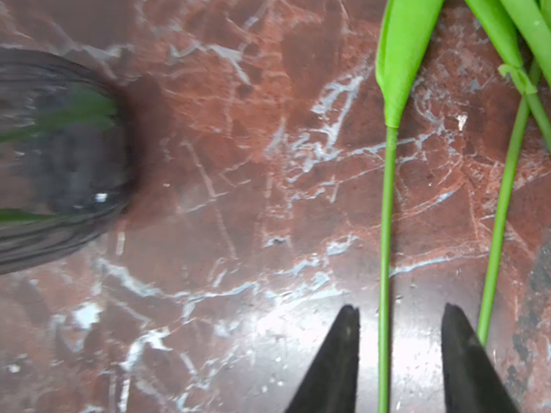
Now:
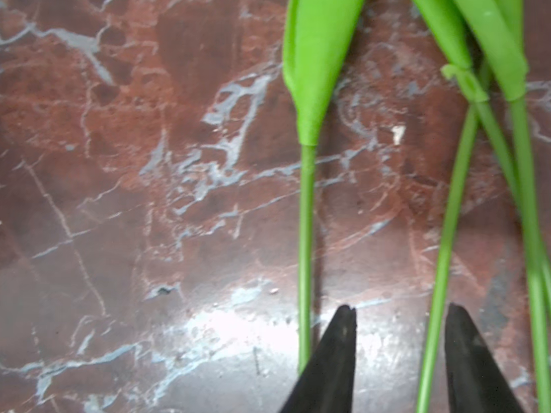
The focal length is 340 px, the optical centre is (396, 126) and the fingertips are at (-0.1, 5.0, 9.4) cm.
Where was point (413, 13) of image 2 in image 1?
[475, 26]
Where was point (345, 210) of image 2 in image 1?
[417, 182]
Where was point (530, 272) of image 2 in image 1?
out of view
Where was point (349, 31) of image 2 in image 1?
[425, 41]
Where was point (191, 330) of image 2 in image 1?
[296, 273]
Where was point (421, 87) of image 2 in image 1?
[481, 84]
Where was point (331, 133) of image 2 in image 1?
[408, 120]
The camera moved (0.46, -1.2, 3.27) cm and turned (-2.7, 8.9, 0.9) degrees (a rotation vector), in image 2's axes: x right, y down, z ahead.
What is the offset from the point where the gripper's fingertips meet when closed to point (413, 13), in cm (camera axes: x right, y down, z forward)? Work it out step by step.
Same point in image 1: (475, 26)
Lens distortion: small
With the camera's turn undone = (475, 26) rotated by (2.7, -8.9, -0.9) degrees = (420, 10)
Shift in x = 420 − 413 = 7 px, too small to triangulate
Estimated depth ≈ 11.9 cm
Right of the camera ≈ 0.6 cm
Down from the camera ≈ -3.7 cm
From the fingertips = (right, down, depth) − fingertips = (0.6, -3.7, 11.9) − (-0.1, 5.0, 9.4) = (0.7, -8.7, 2.5) cm
If I closed now, would that point be between the fingertips? no
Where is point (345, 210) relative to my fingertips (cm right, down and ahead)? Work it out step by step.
Same point in image 1: (417, 182)
Lens distortion: small
With the camera's turn undone = (417, 182) rotated by (2.7, -8.9, -0.9) degrees = (365, 166)
Shift in y = 166 − 210 = -44 px
Pixels from centre = 166 − 126 = 40 px
Depth = (focal length × move down − pixels from centre × move ahead) ÷ shift = (340 × (-1.2) − 40 × 3.27) ÷ (-44) = (-408 − 130.8) ÷ (-44) = -538.8 ÷ (-44) = 12.2 cm
Right of the camera ≈ -1.8 cm
Down from the camera ≈ 2.8 cm
From the fingertips = (right, down, depth) − fingertips = (-1.8, 2.8, 12.2) − (-0.1, 5.0, 9.4) = (-1.7, -2.2, 2.8) cm
If I closed now, would that point be between the fingertips? no
